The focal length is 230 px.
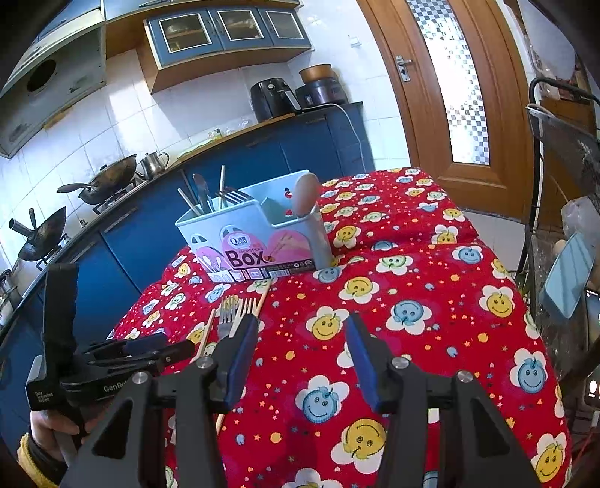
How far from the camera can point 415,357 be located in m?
0.14

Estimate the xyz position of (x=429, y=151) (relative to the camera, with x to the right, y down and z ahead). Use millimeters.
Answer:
(821, -694, 1176)

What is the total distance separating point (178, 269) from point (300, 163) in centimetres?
87.7

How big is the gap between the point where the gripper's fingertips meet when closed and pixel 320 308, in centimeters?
9.5

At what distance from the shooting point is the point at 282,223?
24.9cm

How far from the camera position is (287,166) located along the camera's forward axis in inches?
41.07

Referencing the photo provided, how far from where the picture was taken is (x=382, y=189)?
409 millimetres

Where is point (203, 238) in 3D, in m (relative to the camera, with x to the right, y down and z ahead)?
(-0.129, -0.029, 0.285)

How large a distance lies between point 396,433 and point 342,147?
4.758 feet

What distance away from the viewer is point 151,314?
0.33 m

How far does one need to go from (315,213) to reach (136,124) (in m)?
1.32

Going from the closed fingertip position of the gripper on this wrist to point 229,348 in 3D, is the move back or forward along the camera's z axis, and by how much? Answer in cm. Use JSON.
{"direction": "back", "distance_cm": 4.6}

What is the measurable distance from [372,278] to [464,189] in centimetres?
140.0

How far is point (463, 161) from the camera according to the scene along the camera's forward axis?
3.479ft

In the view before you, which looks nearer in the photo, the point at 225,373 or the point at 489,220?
the point at 225,373

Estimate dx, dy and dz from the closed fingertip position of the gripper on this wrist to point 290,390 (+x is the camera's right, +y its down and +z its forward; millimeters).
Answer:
(-9, 64, 30)

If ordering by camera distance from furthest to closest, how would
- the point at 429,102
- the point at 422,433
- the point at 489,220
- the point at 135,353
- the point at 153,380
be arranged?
the point at 489,220 → the point at 429,102 → the point at 135,353 → the point at 153,380 → the point at 422,433

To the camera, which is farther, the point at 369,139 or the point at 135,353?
the point at 369,139

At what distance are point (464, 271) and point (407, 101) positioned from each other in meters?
1.40

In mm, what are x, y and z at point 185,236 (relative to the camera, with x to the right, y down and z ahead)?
(-162, -34, 295)

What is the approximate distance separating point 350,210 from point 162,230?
0.69 meters

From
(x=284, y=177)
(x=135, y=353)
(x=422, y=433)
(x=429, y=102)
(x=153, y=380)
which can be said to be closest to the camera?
(x=422, y=433)

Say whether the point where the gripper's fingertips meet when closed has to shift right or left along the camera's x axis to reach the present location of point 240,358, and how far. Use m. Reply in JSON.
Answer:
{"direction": "left", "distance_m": 0.024}

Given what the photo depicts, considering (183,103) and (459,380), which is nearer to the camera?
(459,380)

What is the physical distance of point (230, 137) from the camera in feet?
2.58

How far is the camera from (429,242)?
0.27m

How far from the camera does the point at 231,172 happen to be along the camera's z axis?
0.86 meters
